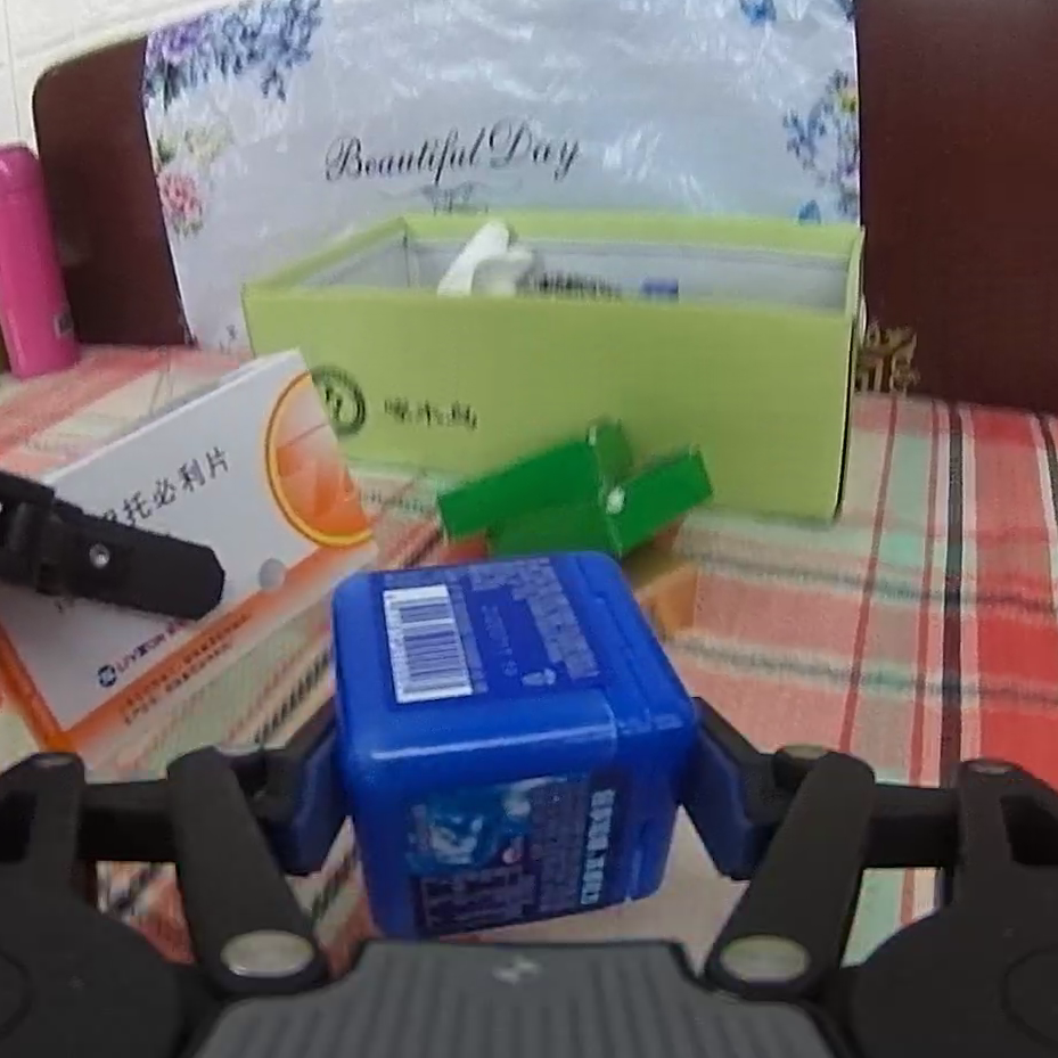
> pos of the pink bottle relative to cam, x right, y up, z forward, in centimeters
(-40.5, 20.0, 58.9)
